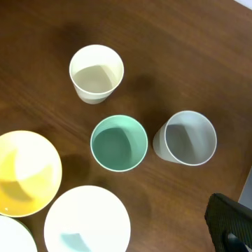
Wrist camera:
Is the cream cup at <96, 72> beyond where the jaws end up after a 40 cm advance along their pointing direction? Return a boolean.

false

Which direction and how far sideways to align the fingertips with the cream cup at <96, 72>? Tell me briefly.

For the cream cup at <96, 72>: 0.6 cm left.

